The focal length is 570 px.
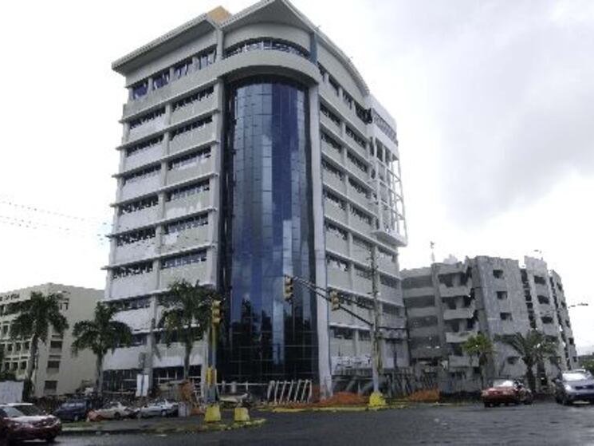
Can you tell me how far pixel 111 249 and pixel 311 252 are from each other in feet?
87.7

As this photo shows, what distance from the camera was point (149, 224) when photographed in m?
68.3

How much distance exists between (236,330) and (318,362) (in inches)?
380

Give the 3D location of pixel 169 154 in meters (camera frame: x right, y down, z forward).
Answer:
(-15.71, -8.44, 69.87)

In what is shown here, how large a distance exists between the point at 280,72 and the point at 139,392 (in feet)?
137

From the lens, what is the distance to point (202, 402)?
51738 mm

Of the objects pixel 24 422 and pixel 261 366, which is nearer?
pixel 24 422

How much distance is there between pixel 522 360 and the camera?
7419cm

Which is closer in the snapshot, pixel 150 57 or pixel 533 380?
pixel 533 380

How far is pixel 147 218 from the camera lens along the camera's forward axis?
69451mm

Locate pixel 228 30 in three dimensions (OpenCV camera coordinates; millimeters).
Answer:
(-8402, -23521, 69616)

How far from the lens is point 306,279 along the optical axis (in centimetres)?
6074

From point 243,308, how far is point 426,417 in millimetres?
36811

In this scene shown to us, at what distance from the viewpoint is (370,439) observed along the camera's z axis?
14448 millimetres

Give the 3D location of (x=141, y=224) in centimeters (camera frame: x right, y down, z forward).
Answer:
(-1909, 19, 6962)

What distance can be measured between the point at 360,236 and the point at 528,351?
24.7 meters

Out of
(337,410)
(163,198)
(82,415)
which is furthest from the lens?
(163,198)

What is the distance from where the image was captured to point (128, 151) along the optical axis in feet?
252

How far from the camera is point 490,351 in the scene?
243 ft

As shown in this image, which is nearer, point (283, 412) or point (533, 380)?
point (283, 412)

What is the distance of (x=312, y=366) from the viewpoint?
5935 cm

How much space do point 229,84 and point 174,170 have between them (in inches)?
486

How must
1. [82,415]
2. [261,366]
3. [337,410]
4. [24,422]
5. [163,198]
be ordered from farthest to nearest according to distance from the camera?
[163,198]
[261,366]
[82,415]
[337,410]
[24,422]
